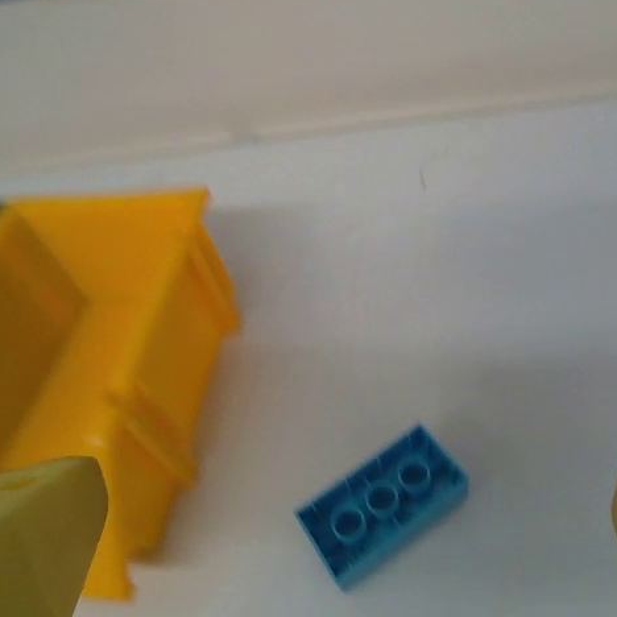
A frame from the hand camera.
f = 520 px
> Measure the width of the blue lego at (410, 485) from the image. (Unit: cm)
Approx. 3.4 centimeters
> How much length does the blue lego at (410, 485) have (cm)?
Approx. 6.3 centimeters
> Please tell me the depth of the yellow bin at (85, 310) as seen from the camera. (Unit: cm)
Approx. 32.1 centimeters
